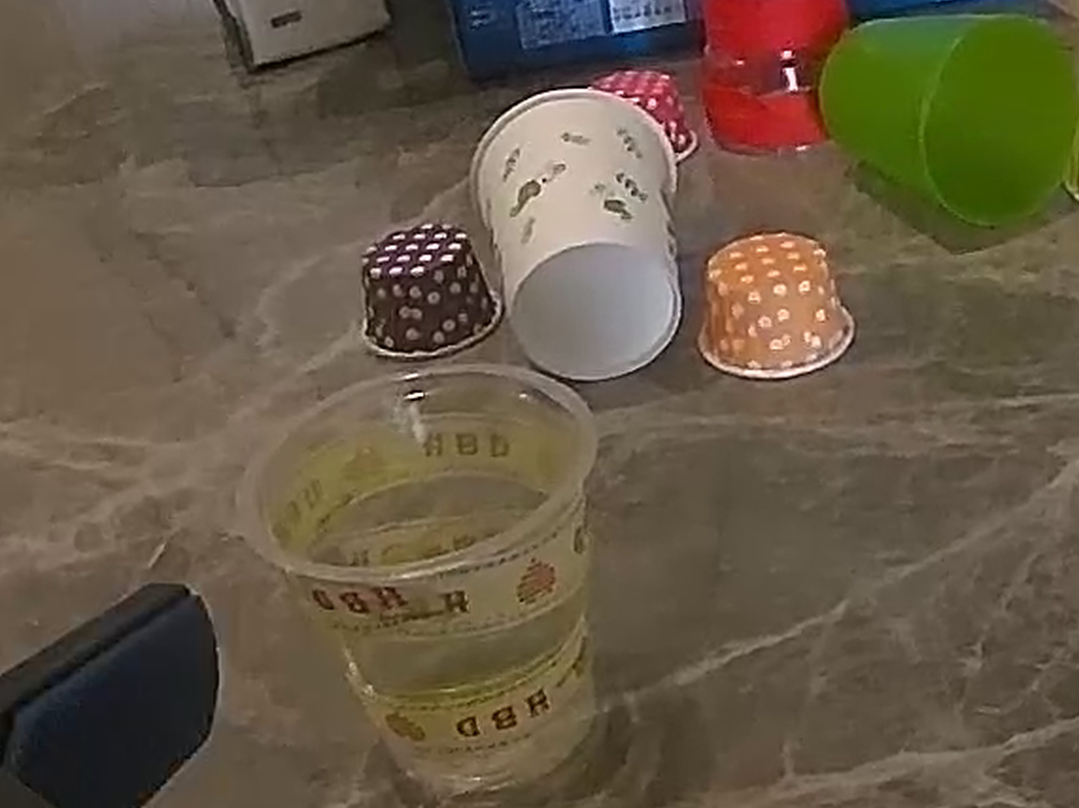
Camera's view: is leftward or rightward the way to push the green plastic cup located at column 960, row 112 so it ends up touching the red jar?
leftward
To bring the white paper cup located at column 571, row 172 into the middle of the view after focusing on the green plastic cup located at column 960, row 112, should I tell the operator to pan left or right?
left
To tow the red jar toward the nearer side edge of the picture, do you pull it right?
yes
